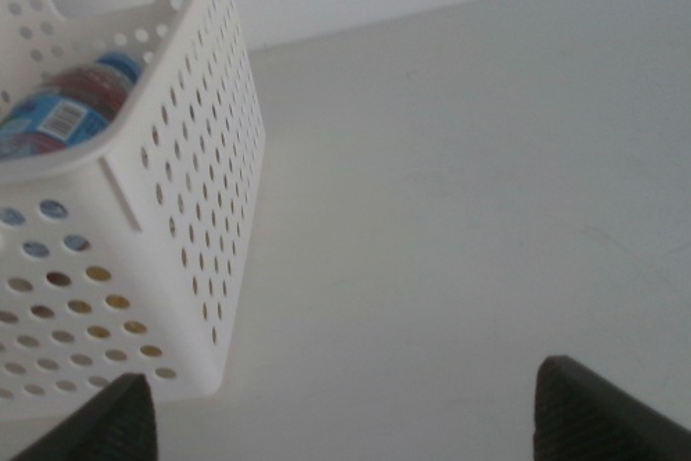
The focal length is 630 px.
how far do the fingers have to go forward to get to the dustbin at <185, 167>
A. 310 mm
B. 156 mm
B

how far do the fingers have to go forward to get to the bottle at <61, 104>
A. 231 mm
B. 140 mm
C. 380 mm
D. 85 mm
A

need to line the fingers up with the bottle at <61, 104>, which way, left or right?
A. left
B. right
A

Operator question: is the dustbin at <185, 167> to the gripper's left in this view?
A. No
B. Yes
B

